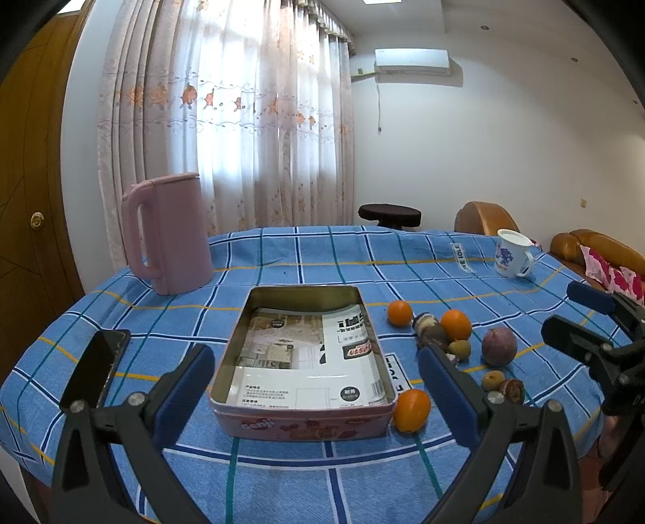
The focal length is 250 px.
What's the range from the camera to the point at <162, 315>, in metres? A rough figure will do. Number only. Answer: 0.3
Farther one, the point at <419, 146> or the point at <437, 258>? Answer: point at <419, 146>
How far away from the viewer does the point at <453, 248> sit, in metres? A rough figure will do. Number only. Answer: 0.5
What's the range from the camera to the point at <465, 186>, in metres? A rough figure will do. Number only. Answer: 2.1
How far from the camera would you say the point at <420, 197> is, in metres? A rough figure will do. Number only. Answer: 2.4
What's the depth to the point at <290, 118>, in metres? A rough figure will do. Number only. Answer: 1.4
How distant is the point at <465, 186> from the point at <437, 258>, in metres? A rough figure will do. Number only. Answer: 2.2
